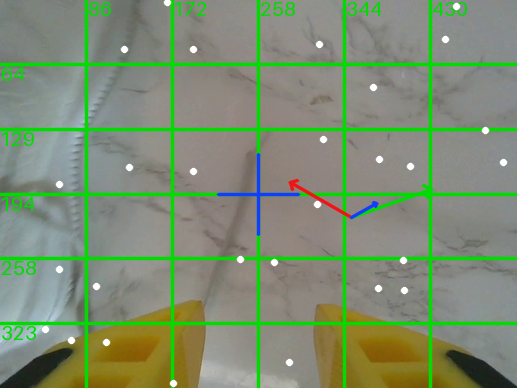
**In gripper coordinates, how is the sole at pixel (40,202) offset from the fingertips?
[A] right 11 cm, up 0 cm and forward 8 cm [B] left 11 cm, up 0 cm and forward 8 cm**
[B]

